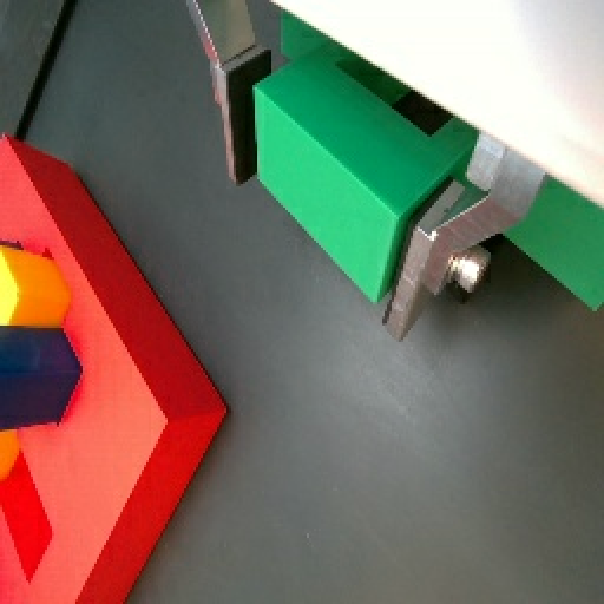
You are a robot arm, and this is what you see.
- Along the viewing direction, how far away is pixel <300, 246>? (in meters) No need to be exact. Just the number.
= 0.22
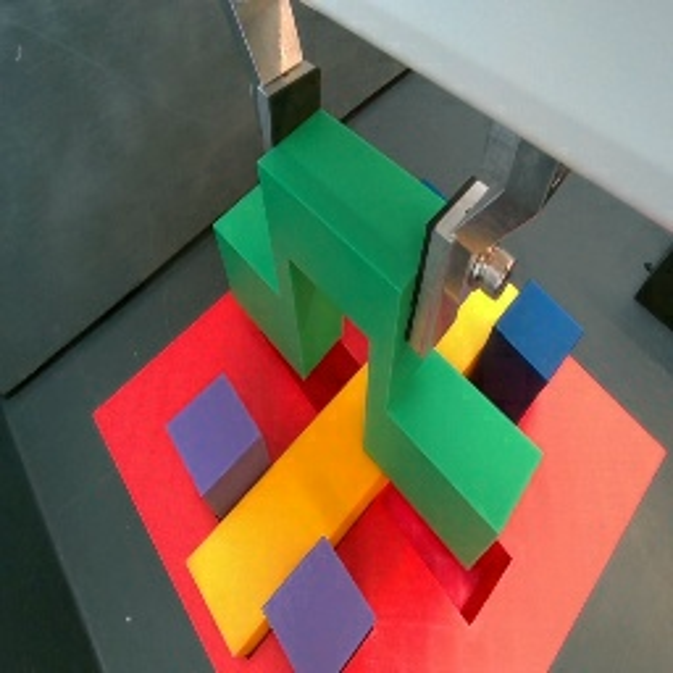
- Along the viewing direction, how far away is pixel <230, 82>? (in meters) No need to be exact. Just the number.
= 0.35
